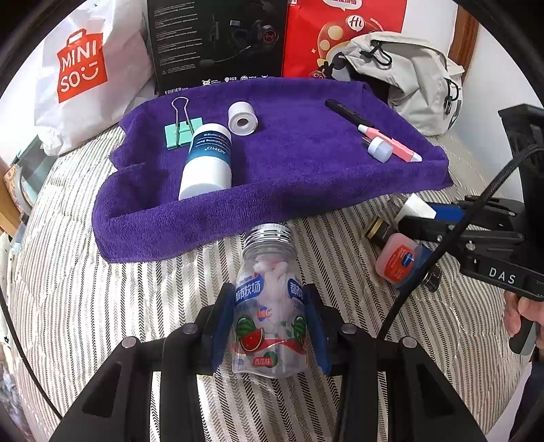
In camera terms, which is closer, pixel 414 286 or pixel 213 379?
pixel 213 379

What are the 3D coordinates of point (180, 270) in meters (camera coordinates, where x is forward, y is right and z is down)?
(0.131, -0.060, 0.023)

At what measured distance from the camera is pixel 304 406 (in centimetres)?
8.9

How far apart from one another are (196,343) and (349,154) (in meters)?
0.209

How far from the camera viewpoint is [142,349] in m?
0.063

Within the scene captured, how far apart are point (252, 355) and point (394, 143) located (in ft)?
0.819

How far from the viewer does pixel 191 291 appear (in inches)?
4.89

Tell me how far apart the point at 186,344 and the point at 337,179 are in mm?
127

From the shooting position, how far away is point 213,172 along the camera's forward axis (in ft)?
0.413

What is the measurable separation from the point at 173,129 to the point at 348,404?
0.792 feet

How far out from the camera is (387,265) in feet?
0.399

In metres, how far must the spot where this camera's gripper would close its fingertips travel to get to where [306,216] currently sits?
0.062

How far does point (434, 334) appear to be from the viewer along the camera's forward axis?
108 millimetres

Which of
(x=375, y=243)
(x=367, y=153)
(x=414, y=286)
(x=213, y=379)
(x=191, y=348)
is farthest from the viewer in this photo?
(x=367, y=153)

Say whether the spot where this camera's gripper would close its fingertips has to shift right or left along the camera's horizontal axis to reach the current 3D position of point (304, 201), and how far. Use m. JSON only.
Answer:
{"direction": "right", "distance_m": 0.024}

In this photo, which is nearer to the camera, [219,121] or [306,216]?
[306,216]

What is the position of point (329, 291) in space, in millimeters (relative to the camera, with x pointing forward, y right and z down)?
(127, 39, 36)

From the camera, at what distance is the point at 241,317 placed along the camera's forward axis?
8.9 cm

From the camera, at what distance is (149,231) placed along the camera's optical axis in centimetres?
11.1

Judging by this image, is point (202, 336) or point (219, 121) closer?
point (202, 336)

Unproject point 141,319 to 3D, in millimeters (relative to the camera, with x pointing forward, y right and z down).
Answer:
(111, -84, 55)

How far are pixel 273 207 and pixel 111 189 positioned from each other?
11.7cm

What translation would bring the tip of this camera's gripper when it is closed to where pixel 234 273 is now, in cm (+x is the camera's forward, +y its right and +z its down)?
(0.1, -2.2, -1.1)

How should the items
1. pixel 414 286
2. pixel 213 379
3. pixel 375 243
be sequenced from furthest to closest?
pixel 375 243
pixel 414 286
pixel 213 379

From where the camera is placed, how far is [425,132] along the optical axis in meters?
0.255

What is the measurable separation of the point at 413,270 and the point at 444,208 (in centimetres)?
7.7

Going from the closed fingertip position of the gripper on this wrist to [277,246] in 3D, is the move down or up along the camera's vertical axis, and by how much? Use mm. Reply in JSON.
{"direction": "up", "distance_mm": 29}
